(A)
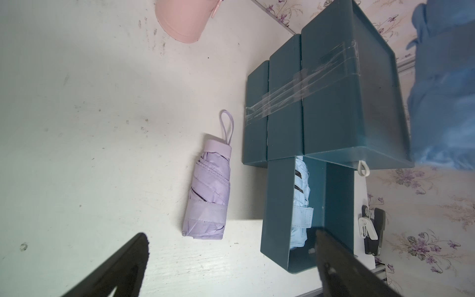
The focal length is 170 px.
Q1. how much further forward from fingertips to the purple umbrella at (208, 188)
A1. That'd be 15.8 centimeters.

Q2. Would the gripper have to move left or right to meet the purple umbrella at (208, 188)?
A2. It's left for the purple umbrella at (208, 188).

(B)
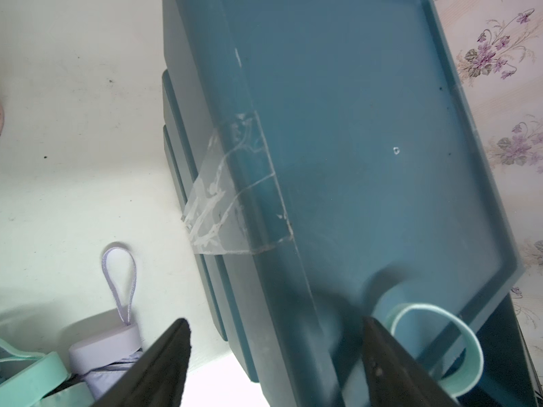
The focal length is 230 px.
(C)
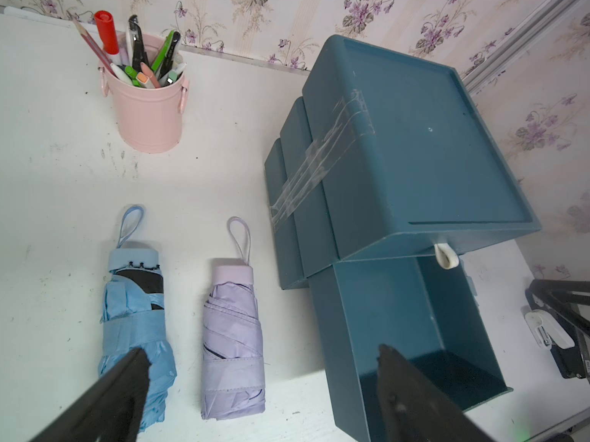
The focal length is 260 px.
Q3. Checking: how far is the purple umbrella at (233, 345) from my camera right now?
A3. Roughly 29.7 centimeters from the viewpoint.

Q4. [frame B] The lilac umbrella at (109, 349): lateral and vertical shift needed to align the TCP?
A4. Approximately 15.8 centimeters to the left and 12.3 centimeters down.

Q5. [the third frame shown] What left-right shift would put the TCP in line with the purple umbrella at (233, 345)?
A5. Approximately 3.9 centimeters to the left.

